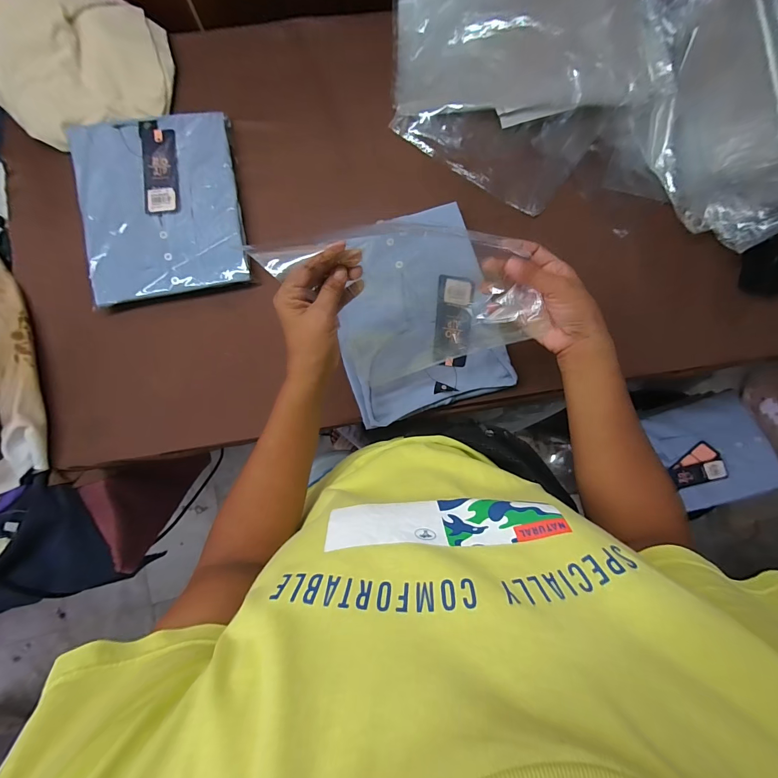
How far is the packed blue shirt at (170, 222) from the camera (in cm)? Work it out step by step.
Opposite edges: (147, 120), (172, 295)
Physical size: about 25.5 cm
Apparent size = sqrt((172 - 147)^2 + (295 - 120)^2) = 177 px
Focal length: about 350 px
Distance = focal length * physical size / apparent size = 350 * 25.5 / 177 = 50.4 cm
